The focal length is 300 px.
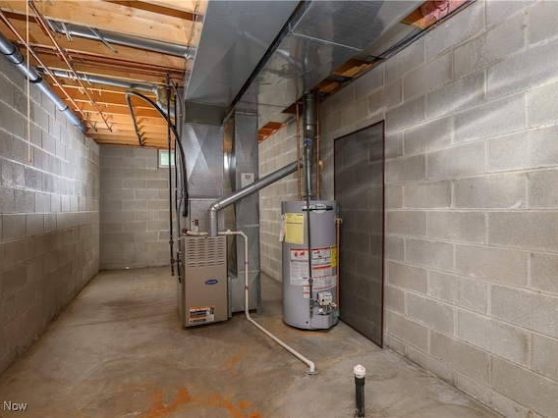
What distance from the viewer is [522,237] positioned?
56.8 inches

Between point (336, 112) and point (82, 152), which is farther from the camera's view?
point (82, 152)

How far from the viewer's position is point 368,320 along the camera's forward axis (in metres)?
2.52

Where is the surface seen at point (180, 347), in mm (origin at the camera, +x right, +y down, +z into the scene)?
(-794, 1121, 2423)

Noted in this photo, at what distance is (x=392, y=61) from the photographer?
2.24 m

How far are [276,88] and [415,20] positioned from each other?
1.08 m

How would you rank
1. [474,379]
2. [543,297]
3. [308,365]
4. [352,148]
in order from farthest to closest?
[352,148] > [308,365] > [474,379] > [543,297]

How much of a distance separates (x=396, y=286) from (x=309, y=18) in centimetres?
186

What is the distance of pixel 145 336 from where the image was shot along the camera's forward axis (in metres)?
2.66

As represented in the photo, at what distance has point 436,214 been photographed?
1892 millimetres

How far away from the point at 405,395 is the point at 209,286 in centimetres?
179

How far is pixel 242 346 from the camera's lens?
7.88 feet

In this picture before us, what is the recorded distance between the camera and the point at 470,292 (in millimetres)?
1694

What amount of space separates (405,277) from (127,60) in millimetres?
2822

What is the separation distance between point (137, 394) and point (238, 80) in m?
2.25

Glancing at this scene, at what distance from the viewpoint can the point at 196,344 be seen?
97.1 inches

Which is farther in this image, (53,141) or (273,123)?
(273,123)

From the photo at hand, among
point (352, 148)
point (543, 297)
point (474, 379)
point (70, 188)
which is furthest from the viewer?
point (70, 188)

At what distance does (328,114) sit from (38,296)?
10.5ft

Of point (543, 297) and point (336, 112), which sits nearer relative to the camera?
point (543, 297)

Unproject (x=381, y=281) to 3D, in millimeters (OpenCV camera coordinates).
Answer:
(827, 580, 2371)

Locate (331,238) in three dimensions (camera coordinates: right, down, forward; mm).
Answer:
(475, 269, 2666)

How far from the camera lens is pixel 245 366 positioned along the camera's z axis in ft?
6.88
